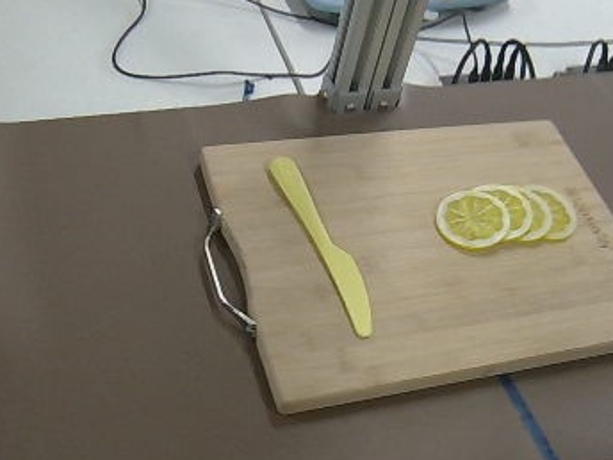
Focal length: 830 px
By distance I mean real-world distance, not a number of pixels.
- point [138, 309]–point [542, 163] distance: 0.336 metres
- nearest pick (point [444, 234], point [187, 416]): point [187, 416]
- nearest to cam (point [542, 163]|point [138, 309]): point [138, 309]
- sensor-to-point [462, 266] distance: 0.600 metres
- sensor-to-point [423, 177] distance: 0.652 metres
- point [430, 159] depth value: 0.663 metres
